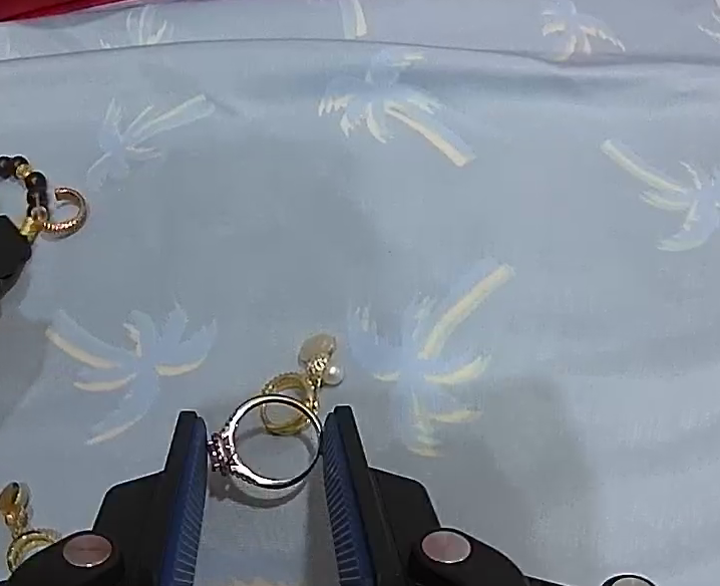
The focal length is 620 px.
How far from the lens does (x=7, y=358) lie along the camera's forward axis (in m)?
0.162

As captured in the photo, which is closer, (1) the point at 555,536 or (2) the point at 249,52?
(1) the point at 555,536

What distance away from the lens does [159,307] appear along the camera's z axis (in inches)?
6.63

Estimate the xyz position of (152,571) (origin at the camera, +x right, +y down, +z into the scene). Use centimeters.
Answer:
(-2.6, 3.7, 7.3)

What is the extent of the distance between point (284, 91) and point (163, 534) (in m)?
0.168

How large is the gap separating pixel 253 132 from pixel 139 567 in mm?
159

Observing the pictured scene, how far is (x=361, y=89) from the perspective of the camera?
0.207 meters

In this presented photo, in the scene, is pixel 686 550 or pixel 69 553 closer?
pixel 69 553

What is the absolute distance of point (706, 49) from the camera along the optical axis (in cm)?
21.7

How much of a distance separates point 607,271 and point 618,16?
139 mm

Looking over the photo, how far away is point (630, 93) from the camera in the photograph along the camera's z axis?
0.648ft

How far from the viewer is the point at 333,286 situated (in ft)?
0.549

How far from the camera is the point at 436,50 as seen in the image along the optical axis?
8.11 inches

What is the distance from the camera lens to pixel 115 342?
0.163 m

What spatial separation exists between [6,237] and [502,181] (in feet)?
0.507

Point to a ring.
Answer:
(272, 441)

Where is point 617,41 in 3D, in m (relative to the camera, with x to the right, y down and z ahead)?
(0.107, -0.099, 0.223)
